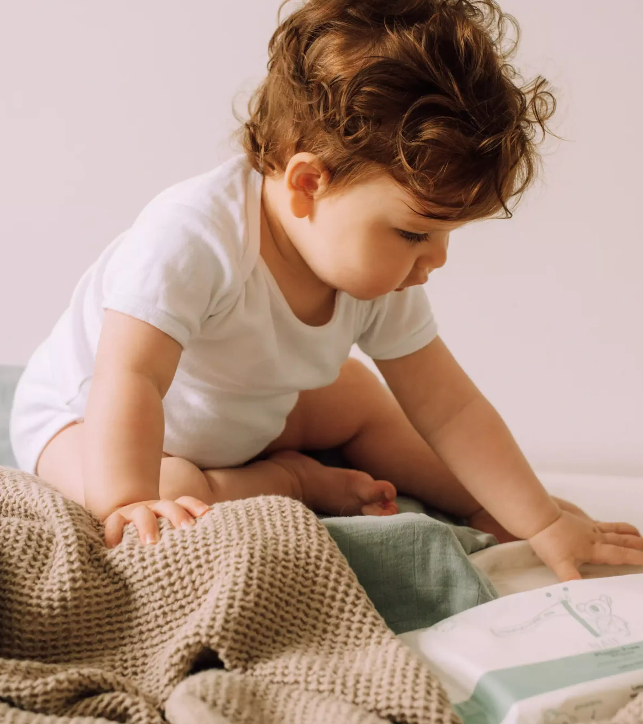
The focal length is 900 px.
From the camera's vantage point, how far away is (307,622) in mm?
567

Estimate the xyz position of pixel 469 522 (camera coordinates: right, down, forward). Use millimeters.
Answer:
(169, 184, 1033)

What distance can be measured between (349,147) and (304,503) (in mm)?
366

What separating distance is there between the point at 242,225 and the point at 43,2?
0.99m

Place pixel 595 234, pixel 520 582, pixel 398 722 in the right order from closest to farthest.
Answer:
pixel 398 722
pixel 520 582
pixel 595 234

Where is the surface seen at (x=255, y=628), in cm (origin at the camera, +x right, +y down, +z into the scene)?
(-4, 16, 55)

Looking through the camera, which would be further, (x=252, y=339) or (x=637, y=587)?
(x=252, y=339)

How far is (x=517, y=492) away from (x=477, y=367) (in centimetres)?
75

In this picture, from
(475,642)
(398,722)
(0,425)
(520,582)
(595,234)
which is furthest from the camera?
(595,234)

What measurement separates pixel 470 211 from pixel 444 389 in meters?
0.27

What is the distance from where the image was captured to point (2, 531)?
578mm

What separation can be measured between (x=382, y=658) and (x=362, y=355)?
124 cm

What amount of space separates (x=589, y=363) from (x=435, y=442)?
704 millimetres

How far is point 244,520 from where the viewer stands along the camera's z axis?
23.4 inches

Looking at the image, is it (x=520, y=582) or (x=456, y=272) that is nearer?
(x=520, y=582)

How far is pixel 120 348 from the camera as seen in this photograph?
767mm

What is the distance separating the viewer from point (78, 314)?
38.6 inches

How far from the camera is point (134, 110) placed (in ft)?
5.35

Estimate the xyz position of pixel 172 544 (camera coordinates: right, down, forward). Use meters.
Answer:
(-0.10, 0.12, 0.58)

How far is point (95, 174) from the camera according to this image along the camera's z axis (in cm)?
167

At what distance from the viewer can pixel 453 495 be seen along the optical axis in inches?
40.9

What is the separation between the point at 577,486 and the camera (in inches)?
47.2
